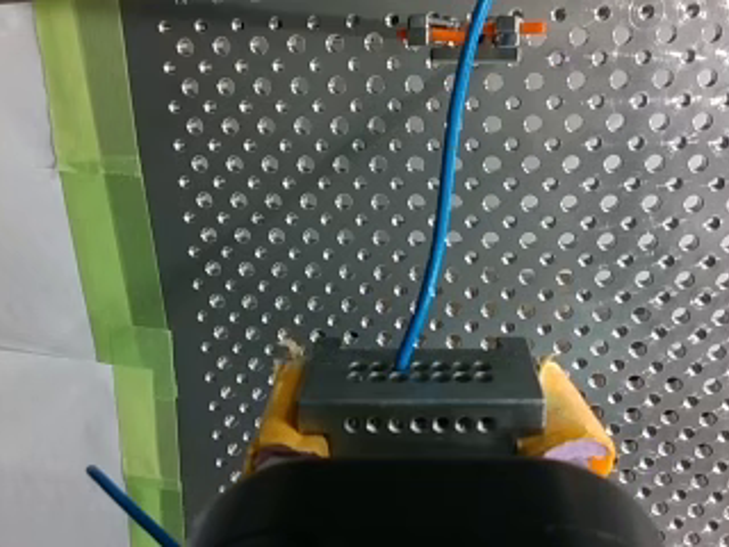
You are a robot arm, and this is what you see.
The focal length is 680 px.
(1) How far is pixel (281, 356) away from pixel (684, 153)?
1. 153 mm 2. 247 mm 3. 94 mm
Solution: 2
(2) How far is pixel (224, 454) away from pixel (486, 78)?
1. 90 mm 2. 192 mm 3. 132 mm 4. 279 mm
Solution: 4
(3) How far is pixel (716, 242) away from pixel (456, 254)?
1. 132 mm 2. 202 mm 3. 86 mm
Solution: 1
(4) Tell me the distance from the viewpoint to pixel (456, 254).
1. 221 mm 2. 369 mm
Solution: 2
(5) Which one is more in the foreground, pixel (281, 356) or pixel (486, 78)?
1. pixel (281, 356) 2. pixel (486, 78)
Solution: 2
